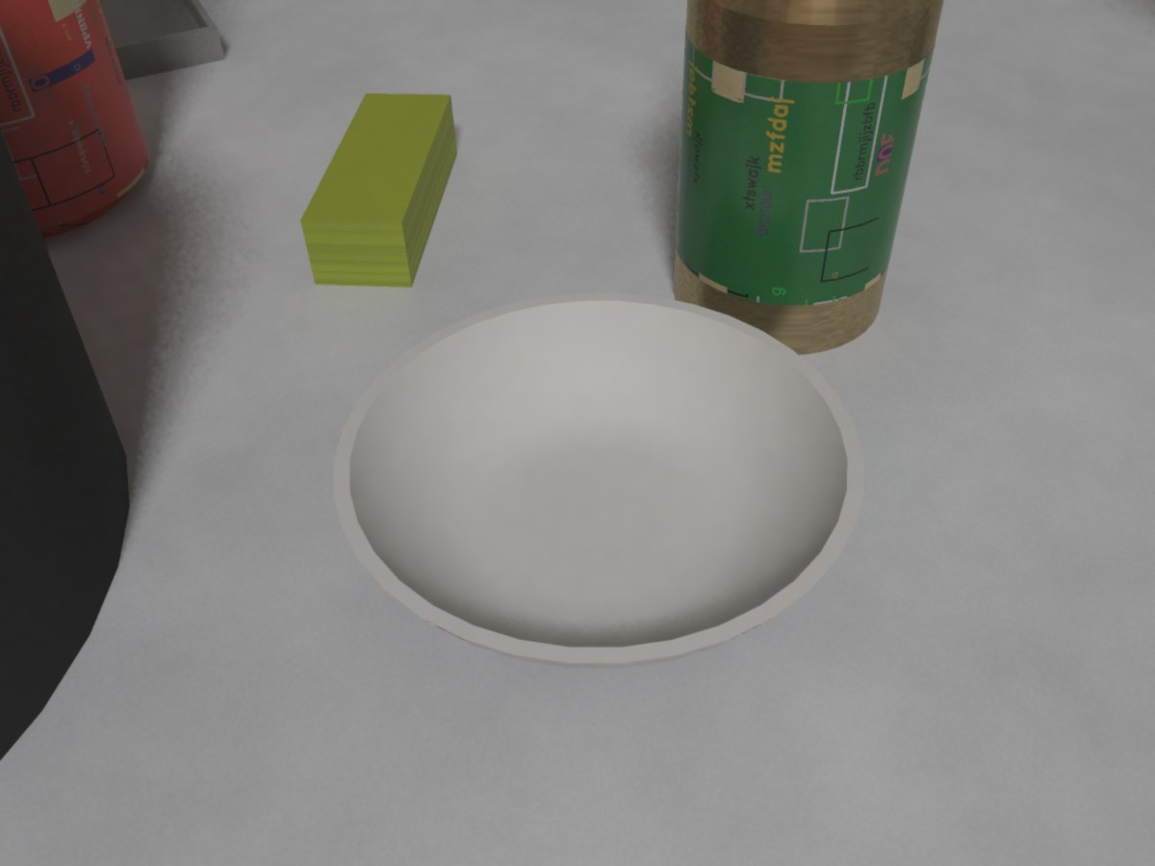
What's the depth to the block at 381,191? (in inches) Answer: Roughly 11.2 in.
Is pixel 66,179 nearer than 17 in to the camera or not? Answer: yes
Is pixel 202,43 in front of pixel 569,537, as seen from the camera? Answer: no
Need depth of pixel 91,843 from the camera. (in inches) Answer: 6.8 in or so.
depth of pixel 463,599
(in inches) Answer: Roughly 7.7 in from the viewpoint.
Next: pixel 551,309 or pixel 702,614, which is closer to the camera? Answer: Pixel 702,614, I think.
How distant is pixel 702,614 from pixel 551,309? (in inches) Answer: I get 3.1 in.
